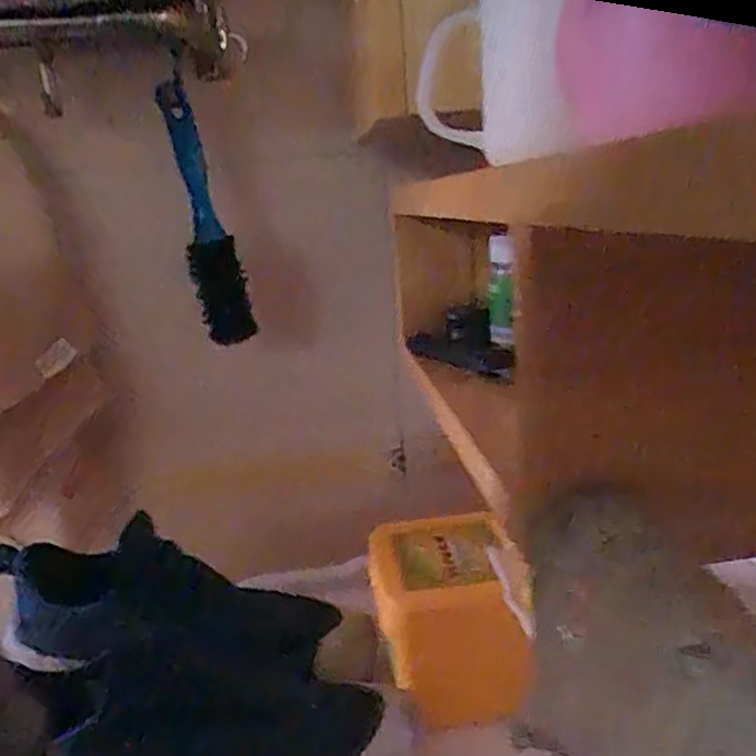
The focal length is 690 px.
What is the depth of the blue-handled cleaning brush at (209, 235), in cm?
61.7
